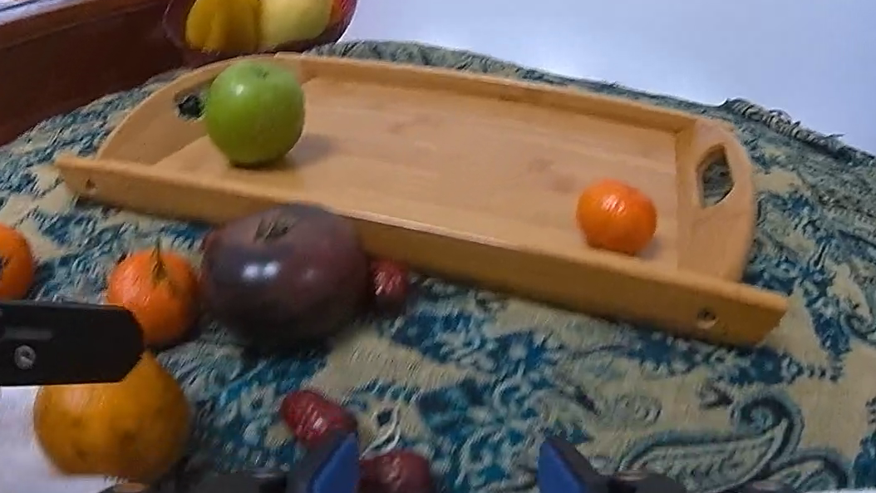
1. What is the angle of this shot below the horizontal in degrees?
~33 degrees
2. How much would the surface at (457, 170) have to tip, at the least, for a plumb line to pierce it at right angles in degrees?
~3 degrees
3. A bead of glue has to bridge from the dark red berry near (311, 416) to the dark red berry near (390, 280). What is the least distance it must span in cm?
~5.4 cm
